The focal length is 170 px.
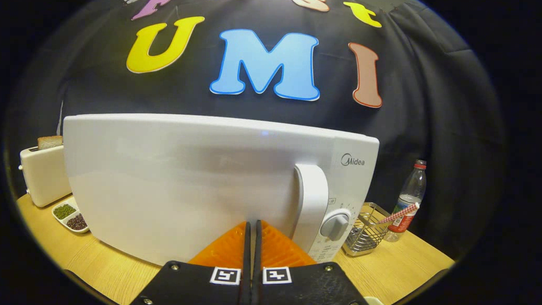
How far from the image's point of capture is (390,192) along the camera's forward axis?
0.53 metres

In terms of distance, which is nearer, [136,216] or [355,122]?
[136,216]

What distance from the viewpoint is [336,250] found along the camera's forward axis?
0.595ft

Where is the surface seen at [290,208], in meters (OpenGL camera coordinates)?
(0.018, -0.056, -0.143)

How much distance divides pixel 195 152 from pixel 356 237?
1.008 ft

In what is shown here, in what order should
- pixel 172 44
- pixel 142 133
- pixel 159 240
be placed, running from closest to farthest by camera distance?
pixel 142 133 → pixel 159 240 → pixel 172 44

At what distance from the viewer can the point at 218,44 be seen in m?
0.44

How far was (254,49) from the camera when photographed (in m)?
0.46

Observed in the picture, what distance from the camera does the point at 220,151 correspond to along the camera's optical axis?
4.86 inches

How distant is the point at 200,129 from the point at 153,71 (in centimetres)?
54.3

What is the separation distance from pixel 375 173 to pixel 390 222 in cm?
34.7

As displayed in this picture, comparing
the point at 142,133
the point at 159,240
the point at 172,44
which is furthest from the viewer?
the point at 172,44

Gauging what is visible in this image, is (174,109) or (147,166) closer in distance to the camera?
(147,166)

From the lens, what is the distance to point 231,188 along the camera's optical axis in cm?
13.0

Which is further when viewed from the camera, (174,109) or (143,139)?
(174,109)

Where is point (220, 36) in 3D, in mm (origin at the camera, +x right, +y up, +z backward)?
(-161, 459, -439)

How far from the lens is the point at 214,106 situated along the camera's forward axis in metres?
0.47

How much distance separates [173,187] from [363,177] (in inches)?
7.04

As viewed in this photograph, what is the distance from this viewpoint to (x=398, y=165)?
51.9 cm

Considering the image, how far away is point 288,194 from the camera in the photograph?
0.14 metres

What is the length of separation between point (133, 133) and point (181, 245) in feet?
0.44

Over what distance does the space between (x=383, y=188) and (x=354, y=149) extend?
54.5 centimetres

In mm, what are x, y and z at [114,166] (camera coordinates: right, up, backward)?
(-145, -14, -109)
